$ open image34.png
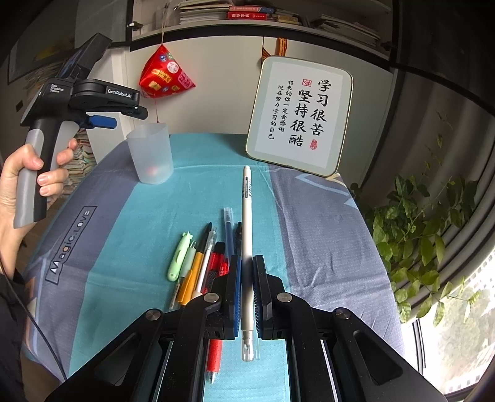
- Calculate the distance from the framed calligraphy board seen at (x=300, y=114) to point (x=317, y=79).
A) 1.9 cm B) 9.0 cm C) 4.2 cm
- B) 9.0 cm
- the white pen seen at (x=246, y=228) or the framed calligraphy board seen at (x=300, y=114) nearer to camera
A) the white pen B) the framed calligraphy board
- A) the white pen
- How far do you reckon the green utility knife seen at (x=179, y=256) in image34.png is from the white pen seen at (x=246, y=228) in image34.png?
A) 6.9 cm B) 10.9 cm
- B) 10.9 cm
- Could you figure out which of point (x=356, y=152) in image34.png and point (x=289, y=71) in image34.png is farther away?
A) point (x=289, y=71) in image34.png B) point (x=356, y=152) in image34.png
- B) point (x=356, y=152) in image34.png
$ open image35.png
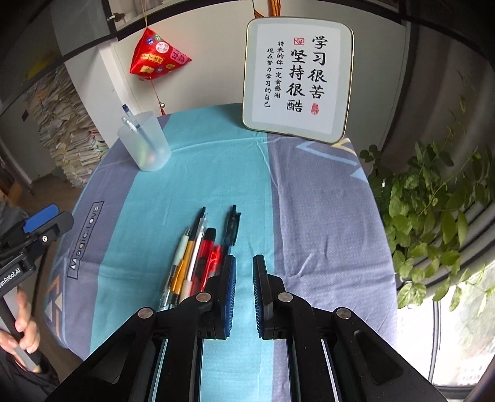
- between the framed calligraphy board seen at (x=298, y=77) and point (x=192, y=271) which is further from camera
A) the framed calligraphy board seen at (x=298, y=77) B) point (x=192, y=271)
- A) the framed calligraphy board seen at (x=298, y=77)
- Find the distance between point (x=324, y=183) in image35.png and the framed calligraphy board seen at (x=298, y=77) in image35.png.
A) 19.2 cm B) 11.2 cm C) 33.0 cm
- A) 19.2 cm
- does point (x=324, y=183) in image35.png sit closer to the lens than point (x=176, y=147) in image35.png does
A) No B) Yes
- B) Yes
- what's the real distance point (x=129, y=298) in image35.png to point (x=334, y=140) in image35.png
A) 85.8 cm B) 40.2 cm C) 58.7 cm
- B) 40.2 cm
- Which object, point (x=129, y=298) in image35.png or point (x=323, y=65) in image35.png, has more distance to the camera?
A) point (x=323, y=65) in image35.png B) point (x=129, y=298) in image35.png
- A) point (x=323, y=65) in image35.png
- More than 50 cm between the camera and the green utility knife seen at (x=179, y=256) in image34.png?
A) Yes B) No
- B) No
